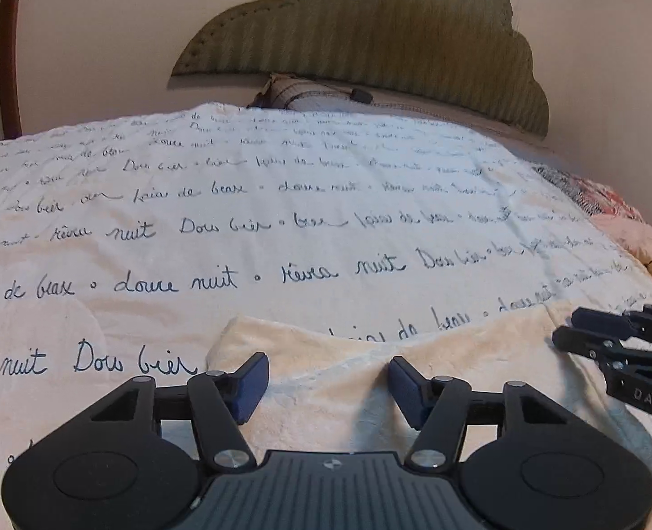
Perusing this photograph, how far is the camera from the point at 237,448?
0.06 m

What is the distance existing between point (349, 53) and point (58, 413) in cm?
144.2

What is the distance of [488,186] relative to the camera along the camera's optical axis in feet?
1.51

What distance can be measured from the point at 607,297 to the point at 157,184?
53.1cm

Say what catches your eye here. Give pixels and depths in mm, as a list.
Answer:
- cream fleece pants (336, 413): 136 mm
- script-printed bedspread (246, 233): 264 mm

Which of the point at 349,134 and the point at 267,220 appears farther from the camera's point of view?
the point at 349,134

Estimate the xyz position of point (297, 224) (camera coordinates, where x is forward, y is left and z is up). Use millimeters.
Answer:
(285, 24, 34)

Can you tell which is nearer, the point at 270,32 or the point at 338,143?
the point at 338,143

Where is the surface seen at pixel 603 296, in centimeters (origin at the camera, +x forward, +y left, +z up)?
(30.1, -33.7, -3.2)

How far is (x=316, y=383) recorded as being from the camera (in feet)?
0.47

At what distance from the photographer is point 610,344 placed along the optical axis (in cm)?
15.1

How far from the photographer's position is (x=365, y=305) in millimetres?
226

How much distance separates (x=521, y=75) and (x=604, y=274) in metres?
1.56

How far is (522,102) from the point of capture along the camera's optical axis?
145.3 centimetres

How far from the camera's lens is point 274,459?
2.33 inches

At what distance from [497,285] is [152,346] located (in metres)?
0.27

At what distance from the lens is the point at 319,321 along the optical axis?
20.9 cm

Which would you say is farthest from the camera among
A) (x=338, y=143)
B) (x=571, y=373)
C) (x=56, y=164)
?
(x=338, y=143)
